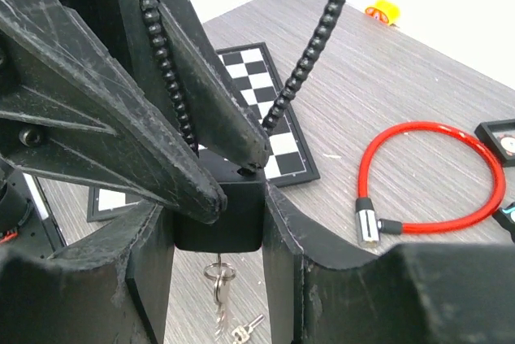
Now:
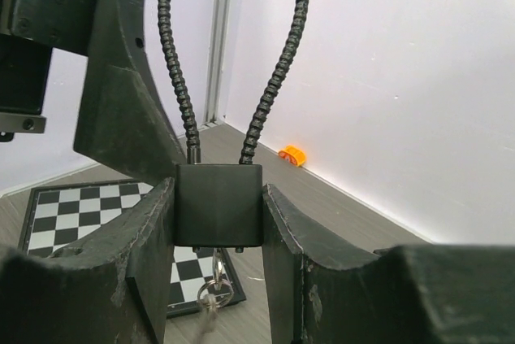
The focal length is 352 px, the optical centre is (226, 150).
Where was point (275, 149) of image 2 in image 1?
[361, 7]
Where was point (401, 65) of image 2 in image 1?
out of view
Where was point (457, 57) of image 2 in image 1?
out of view
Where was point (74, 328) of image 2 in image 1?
on the gripper
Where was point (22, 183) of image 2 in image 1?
hidden
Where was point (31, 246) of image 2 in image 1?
hidden
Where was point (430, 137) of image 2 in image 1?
out of view
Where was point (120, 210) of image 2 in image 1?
hidden
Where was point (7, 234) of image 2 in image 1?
hidden
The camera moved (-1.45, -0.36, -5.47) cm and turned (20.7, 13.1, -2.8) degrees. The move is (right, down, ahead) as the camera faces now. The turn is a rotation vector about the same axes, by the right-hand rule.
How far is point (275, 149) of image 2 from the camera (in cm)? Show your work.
Same point in image 1: (361, 7)
Lens distortion: small
With the camera's turn undone = (361, 7) rotated by (-20.7, -13.1, 2.8) degrees = (271, 150)
Disparity in x = 271 - 275 = -4 px, too small to triangulate
Depth ≈ 92.2 cm
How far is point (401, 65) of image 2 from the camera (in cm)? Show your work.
Same point in image 1: out of view, so can't triangulate
Depth ≈ 65.0 cm
